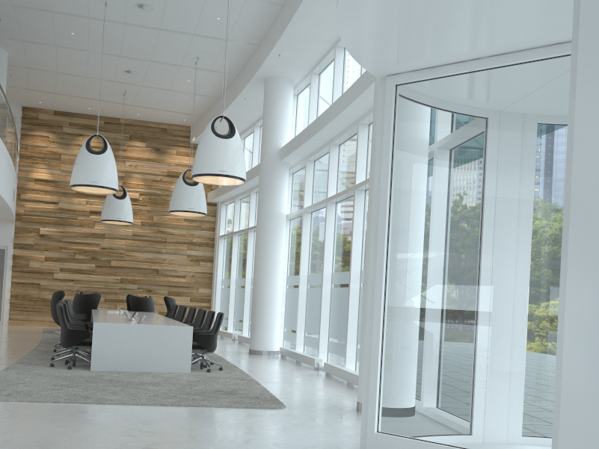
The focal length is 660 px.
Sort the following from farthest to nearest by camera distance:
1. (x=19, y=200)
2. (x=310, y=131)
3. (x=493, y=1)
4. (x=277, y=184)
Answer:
(x=19, y=200) > (x=277, y=184) > (x=310, y=131) > (x=493, y=1)

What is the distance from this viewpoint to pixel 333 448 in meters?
5.48

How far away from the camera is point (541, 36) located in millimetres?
4685

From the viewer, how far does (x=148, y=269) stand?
830 inches

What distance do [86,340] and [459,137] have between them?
6.97m

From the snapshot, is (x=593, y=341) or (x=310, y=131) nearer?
(x=593, y=341)

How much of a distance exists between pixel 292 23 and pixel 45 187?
11567mm

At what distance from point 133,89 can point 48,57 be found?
263cm

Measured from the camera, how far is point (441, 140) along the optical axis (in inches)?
208

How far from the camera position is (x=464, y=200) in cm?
509

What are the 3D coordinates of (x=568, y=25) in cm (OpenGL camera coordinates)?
(175, 129, -450)

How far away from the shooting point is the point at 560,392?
99.9 inches

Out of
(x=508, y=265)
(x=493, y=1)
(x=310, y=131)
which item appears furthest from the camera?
(x=310, y=131)

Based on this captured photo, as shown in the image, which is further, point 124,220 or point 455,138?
point 124,220

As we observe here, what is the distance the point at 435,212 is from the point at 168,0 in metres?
9.28

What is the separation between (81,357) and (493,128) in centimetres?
742

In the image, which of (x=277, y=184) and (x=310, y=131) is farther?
(x=277, y=184)

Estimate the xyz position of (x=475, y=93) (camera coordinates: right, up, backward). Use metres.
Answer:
(1.33, 0.98, -5.16)

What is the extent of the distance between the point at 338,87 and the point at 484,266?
8.45m

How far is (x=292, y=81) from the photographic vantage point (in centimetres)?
1519

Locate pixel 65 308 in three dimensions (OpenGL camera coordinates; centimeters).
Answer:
(-409, -146, -1142)

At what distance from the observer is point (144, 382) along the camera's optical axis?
881 centimetres

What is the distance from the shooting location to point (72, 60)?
53.3 feet
